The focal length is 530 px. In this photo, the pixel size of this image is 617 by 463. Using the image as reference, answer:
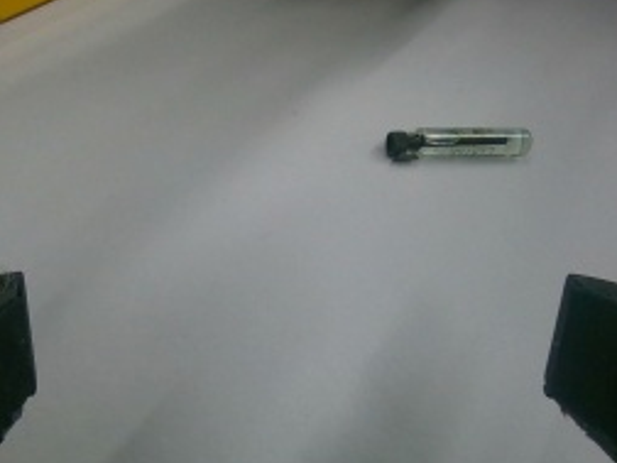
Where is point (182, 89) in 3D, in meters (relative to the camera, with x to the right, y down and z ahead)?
(-0.048, -0.054, 0.199)

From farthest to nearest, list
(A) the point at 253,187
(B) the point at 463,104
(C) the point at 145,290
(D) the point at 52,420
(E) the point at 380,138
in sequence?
1. (B) the point at 463,104
2. (E) the point at 380,138
3. (A) the point at 253,187
4. (C) the point at 145,290
5. (D) the point at 52,420

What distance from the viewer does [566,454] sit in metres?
0.139

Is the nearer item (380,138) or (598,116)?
(380,138)

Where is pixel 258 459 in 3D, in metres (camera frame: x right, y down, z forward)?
(-0.012, 0.054, 0.122)

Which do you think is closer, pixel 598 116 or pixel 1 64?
pixel 1 64

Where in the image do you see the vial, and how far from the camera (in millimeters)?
[459, 145], 194 millimeters

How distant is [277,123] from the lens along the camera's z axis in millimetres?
196

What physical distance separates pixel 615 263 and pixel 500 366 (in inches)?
2.44

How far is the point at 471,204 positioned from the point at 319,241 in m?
0.057

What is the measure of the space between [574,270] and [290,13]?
0.158 m

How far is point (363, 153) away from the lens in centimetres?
19.4

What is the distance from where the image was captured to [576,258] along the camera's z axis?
0.597ft

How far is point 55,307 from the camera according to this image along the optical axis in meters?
0.135

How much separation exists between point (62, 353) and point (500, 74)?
207 mm

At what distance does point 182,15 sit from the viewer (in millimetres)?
229

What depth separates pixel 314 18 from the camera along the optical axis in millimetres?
244

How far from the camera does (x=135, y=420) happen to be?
0.121 meters
